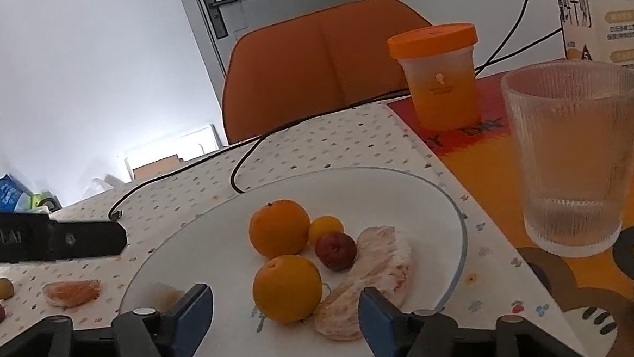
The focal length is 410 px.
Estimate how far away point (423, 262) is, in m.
0.209
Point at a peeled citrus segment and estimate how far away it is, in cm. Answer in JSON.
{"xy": [64, 294], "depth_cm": 32.3}
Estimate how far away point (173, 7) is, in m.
1.620
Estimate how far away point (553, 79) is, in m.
0.214
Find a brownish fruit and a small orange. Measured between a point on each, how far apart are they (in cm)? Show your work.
Brownish fruit: at (336, 248), depth ≈ 24.7 cm
Small orange: at (288, 284), depth ≈ 21.6 cm
Gap in the image plane ≈ 3.4 cm
Depth gap = 24.7 − 21.6 = 3.1 cm
Total distance = √(gap in the image plane² + depth gap²) = √(3.4² + 3.1²) = 4.6 cm
